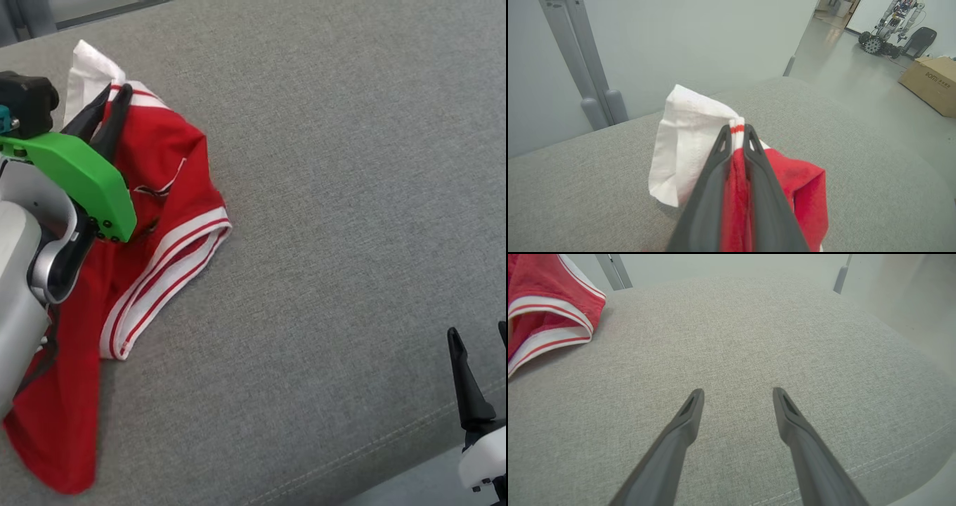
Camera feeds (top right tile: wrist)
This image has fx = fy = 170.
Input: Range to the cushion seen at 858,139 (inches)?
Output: 14.1 in
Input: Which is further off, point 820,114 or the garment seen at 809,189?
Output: point 820,114
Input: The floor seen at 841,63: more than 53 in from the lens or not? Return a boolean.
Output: true
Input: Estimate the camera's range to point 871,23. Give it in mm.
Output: 2982 mm
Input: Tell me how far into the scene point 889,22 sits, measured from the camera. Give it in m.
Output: 2.535 m
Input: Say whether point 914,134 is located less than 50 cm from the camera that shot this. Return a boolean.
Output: false
